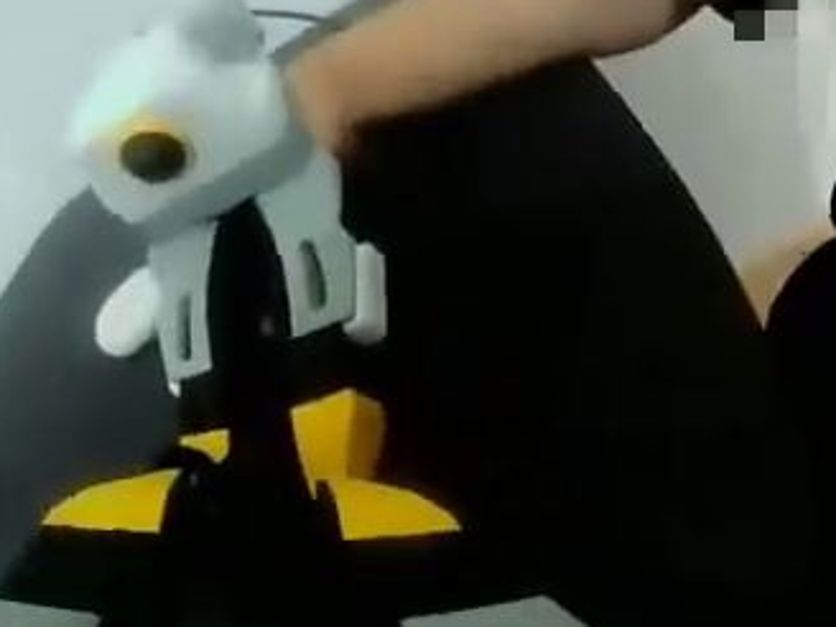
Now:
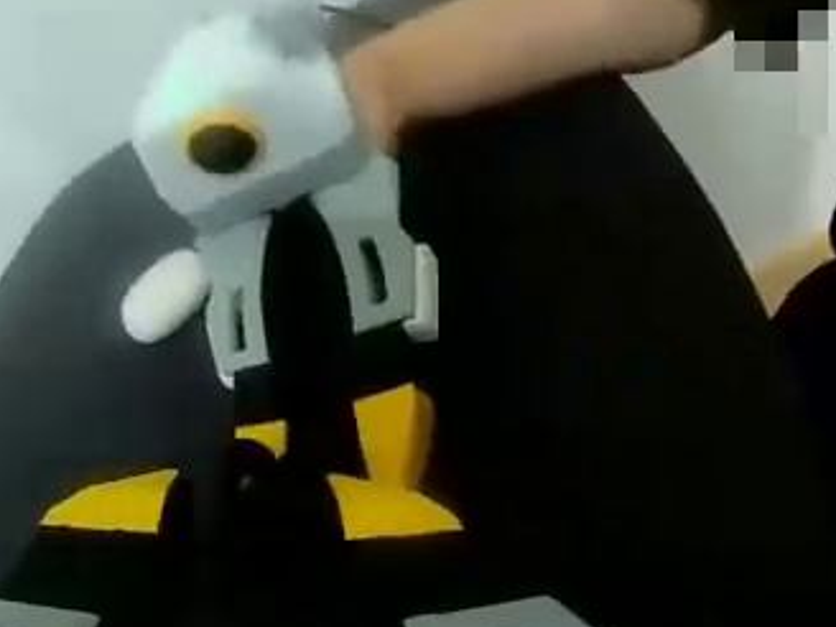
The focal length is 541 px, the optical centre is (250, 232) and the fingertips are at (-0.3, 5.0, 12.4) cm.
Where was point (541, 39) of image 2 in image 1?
[501, 28]
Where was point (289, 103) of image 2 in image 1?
[219, 107]
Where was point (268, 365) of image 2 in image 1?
[212, 373]
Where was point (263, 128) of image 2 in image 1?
[192, 134]
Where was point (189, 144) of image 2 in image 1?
[121, 153]
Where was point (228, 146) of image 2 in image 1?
[155, 153]
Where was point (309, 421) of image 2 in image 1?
[248, 429]
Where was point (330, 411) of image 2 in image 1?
[269, 418]
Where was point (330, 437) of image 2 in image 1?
[267, 444]
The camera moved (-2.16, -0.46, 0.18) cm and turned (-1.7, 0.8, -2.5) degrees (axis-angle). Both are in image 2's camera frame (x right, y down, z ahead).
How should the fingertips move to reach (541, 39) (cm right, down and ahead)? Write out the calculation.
Match in image 1: (501, 28)
Lens distortion: too large to triangulate
Depth ≈ 22.6 cm
Right of the camera ≈ 14.4 cm
Down from the camera ≈ -9.5 cm
Offset = (right, down, depth) - fingertips = (14.4, -9.5, 22.6) - (-0.3, 5.0, 12.4) = (14.7, -14.5, 10.2) cm
Would closing now pinch that exact spot? no
